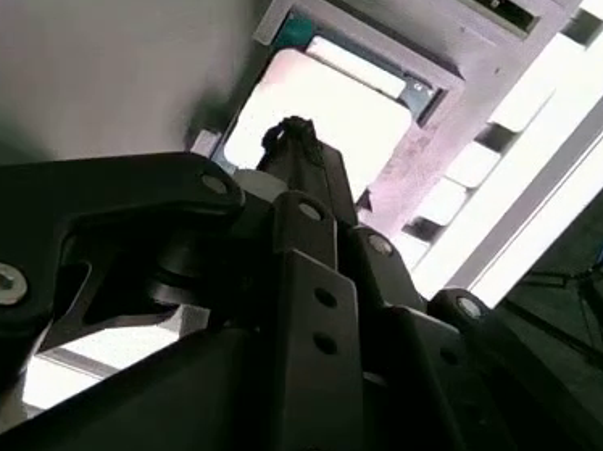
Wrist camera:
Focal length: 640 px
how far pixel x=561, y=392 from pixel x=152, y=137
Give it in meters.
Approximately 0.135 meters.

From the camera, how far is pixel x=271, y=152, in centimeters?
16.5 centimeters.

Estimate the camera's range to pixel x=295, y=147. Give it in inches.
Approximately 6.3 inches.

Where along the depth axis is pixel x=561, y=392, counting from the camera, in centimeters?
Depth: 11.3 centimeters.

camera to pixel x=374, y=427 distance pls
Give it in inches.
I'd estimate 3.5 inches.

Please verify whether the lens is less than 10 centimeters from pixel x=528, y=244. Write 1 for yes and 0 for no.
0

